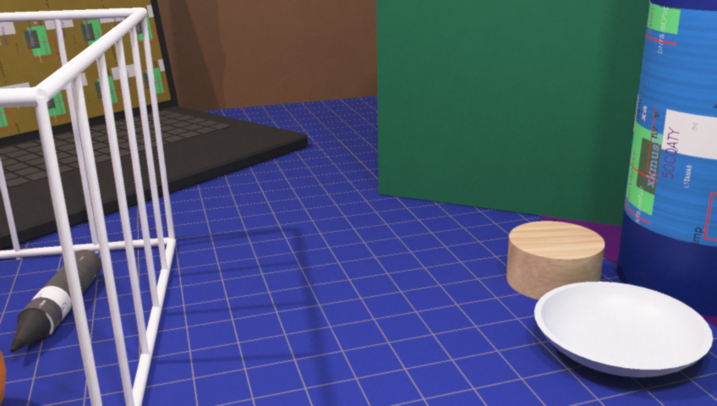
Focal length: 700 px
> what depth is the marker @ x=53, y=301 at
Use cm. Reply in plain English.
The marker @ x=53, y=301 is at a depth of 36.8 cm.
> Which is farther out, point x=607, y=219 or the laptop @ x=183, y=129? Reply in plain English.
Between point x=607, y=219 and the laptop @ x=183, y=129, the more distant from the lens is the laptop @ x=183, y=129.
> Determine whether point x=187, y=274 or the bowl @ x=622, y=328 is closer to the camera. Reply in plain English.
The nearer to the camera, of point x=187, y=274 and the bowl @ x=622, y=328, is the bowl @ x=622, y=328.
> Is the distance from the camera to point x=554, y=277 smaller than the distance from the camera to point x=117, y=111? Yes or no?
yes
> Determine whether point x=233, y=261 is positioned farther from the camera than the cylinder @ x=552, y=257. Yes or no?
yes
> What's the z-distance of point x=654, y=65 from the camera? Use cm. Reply in plain English.
Relative to the camera, point x=654, y=65 sits at a depth of 35.8 cm.
> Range to point x=155, y=405? Use cm. Reply in plain English.
The estimated depth of point x=155, y=405 from the camera is 31.1 cm.
